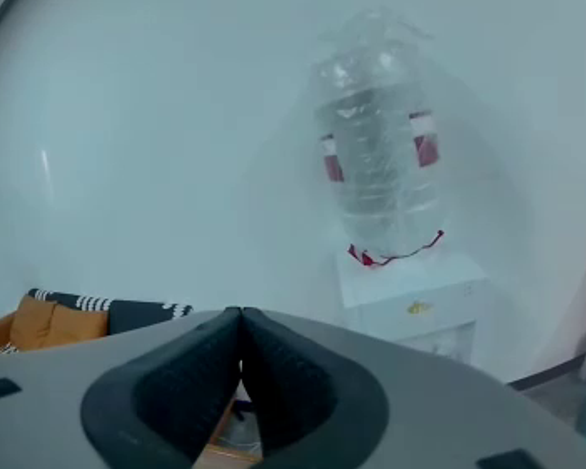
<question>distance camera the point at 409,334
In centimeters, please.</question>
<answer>Close to 51.1 cm.</answer>
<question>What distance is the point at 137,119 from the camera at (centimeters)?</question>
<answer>75.5 cm or so.</answer>
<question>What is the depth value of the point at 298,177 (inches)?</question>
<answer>The depth is 29.1 in.</answer>
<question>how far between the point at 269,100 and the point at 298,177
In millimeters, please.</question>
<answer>The distance is about 247 mm.</answer>
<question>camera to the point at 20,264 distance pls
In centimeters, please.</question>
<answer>The depth is 120.0 cm.</answer>
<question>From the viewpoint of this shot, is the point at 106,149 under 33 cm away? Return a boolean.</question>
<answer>false</answer>
